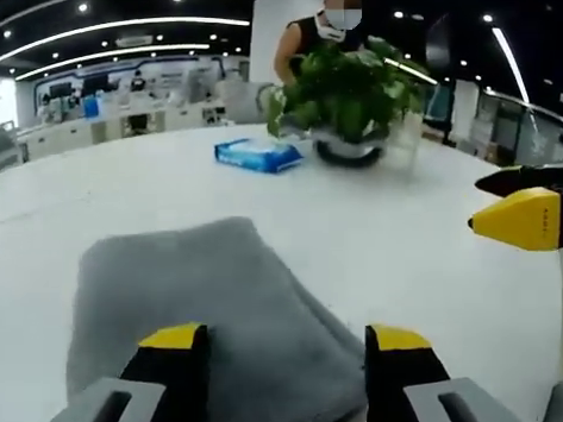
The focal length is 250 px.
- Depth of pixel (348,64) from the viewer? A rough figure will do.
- Roughly 17 inches.
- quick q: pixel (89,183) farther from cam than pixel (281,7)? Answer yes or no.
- No.
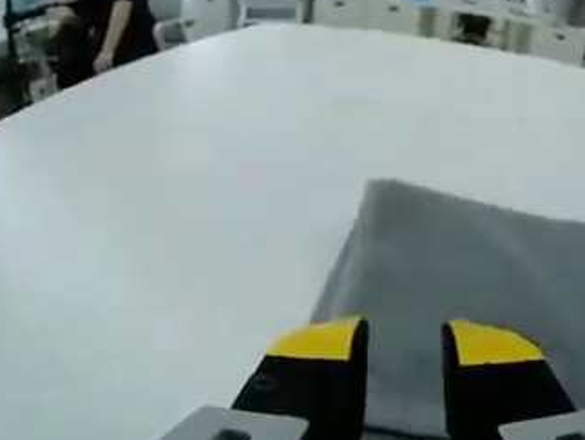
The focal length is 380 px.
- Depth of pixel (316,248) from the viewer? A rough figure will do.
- Roughly 9 inches.
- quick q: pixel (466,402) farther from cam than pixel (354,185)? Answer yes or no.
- No.
